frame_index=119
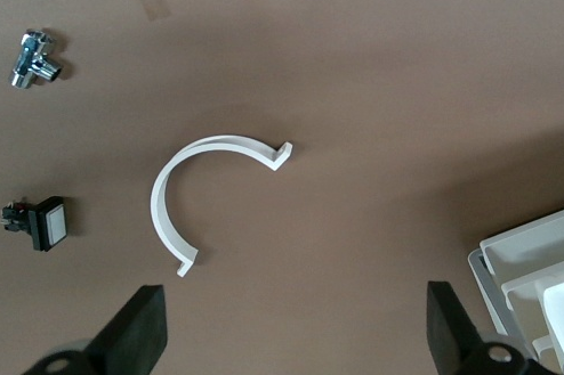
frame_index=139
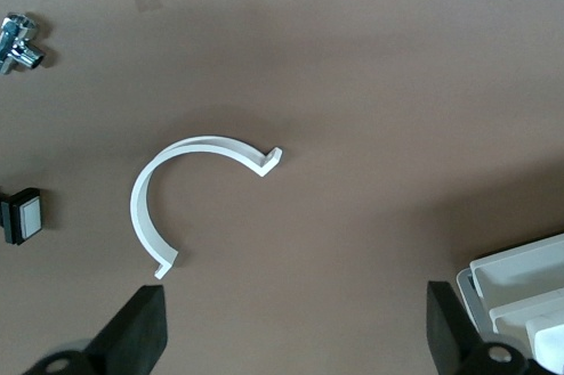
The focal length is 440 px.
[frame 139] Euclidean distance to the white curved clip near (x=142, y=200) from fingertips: 34.9 centimetres
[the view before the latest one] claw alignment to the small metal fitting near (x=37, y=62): left by 27.0 centimetres and up by 9.9 centimetres
